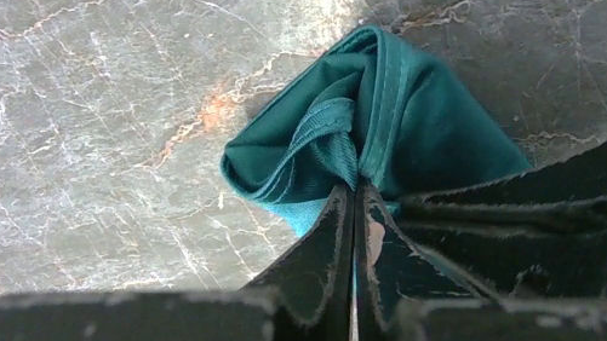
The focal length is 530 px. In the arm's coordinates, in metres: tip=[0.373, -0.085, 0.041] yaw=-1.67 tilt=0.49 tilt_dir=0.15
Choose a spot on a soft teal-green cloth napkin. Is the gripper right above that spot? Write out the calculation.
Soft teal-green cloth napkin: at (377, 117)
Going straight down, the gripper lands at: (367, 150)
Offset right in the picture ≈ 0.006 m
Offset up in the picture ≈ 0.023 m
Picture right, in the arm's axes = (cos(yaw), sin(yaw)) = (cos(-1.67), sin(-1.67)) = (-0.099, -0.995)
Picture up, in the arm's axes = (-sin(yaw), cos(yaw)) = (0.995, -0.099)
Move = offset right * picture right + offset up * picture up = 0.006 * (-0.099, -0.995) + 0.023 * (0.995, -0.099) = (0.022, -0.008) m
New position = tip + move = (0.373, -0.085) + (0.022, -0.008) = (0.395, -0.093) m
Distance to move = sqrt(0.022^2 + (-0.008)^2) = 0.023 m
Lined up (within 0.02 m)? 0.023 >= 0.02, so no
